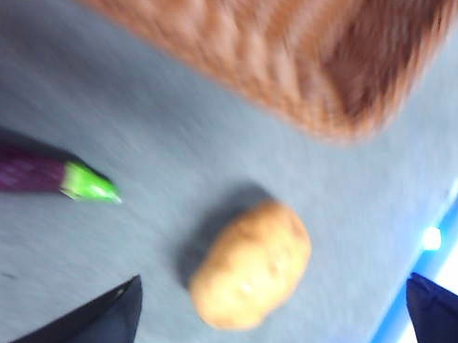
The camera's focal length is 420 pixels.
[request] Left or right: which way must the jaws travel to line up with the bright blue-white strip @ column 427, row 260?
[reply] Right
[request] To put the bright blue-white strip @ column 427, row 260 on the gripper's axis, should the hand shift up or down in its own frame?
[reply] Down
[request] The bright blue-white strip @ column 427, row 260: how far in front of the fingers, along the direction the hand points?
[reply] About 21cm
